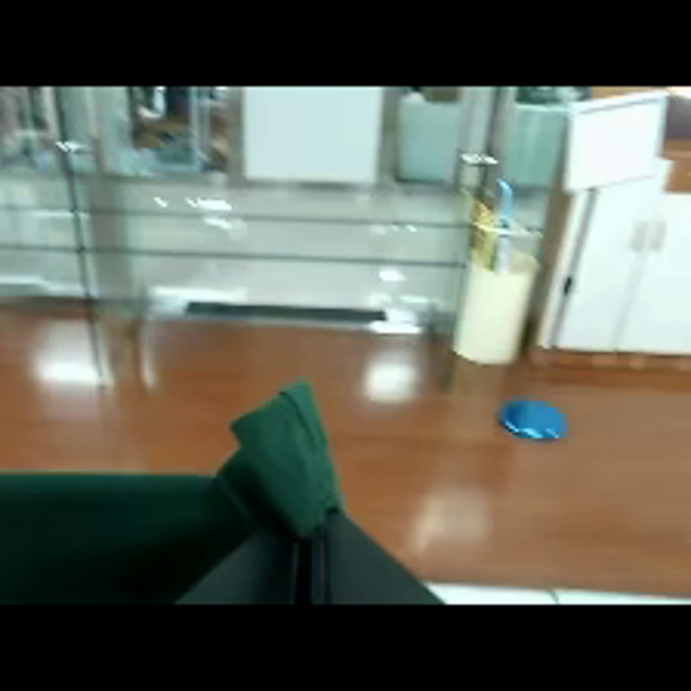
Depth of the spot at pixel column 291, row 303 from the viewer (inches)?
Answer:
I'd say 54.5 in.
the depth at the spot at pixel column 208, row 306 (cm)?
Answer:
139.3 cm from the camera.
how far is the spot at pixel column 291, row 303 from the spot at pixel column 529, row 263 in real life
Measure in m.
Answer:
approx 0.446 m
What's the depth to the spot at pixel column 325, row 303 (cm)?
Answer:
Approximately 138.1 cm.
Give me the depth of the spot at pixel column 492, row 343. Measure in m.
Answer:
About 1.256 m from the camera.
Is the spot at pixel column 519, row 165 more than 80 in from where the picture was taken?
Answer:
no
